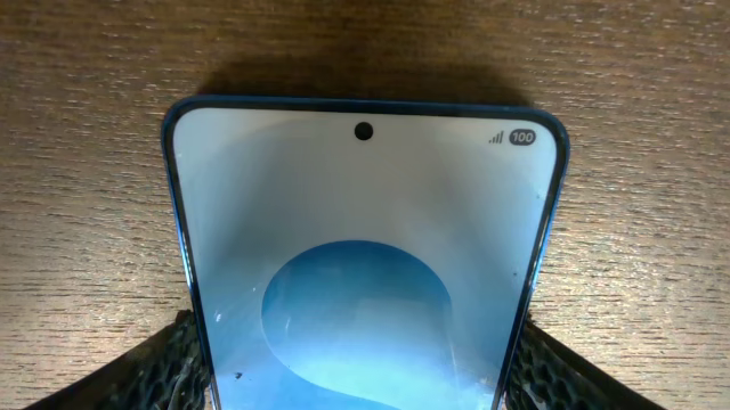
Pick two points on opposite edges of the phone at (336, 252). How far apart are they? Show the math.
Actual span ~ 7.5 cm
Edges: (181, 252), (542, 252)
Apparent span = 542 - 181 = 361 px
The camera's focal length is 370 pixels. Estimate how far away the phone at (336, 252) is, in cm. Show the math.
Depth = focal length * actual span / apparent span = 370 * 7.5 / 361 = 7.7 cm
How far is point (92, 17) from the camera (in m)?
0.069
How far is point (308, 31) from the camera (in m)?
0.070
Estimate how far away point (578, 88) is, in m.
0.074
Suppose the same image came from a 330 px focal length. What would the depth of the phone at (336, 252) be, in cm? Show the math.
Depth = focal length * actual span / apparent span = 330 * 7.5 / 361 = 6.9 cm
